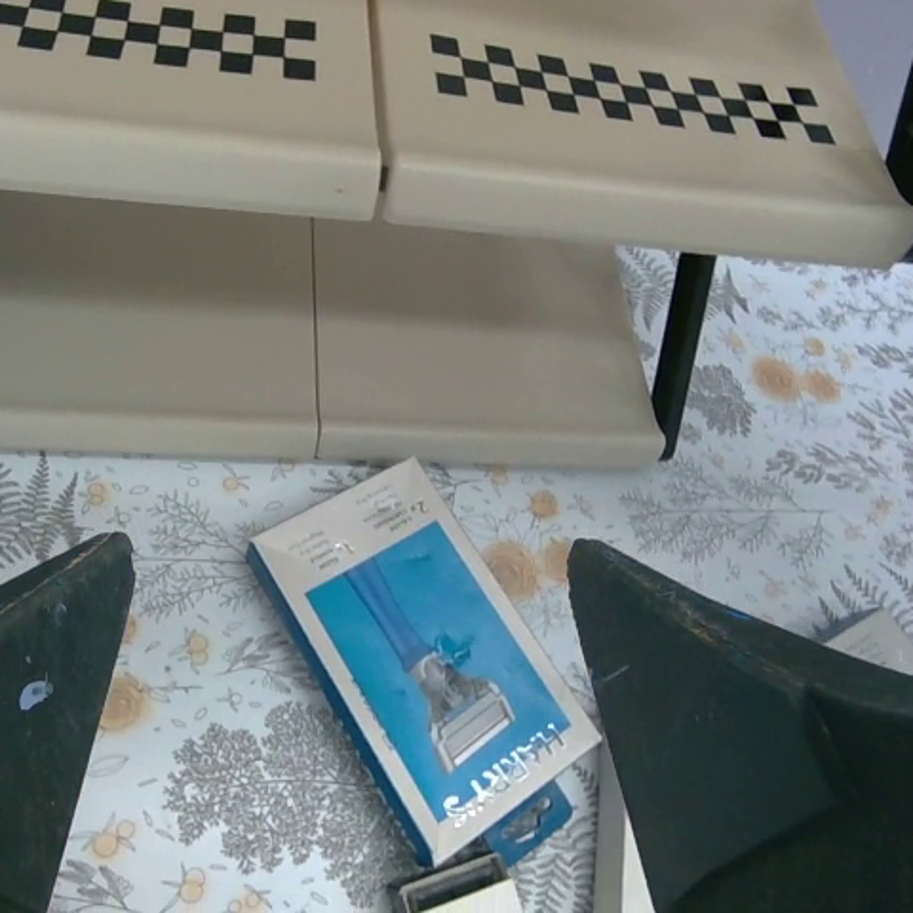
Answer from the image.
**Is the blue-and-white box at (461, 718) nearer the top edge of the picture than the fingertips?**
No.

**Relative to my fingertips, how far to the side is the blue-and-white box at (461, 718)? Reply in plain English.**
Should be 2 in right.

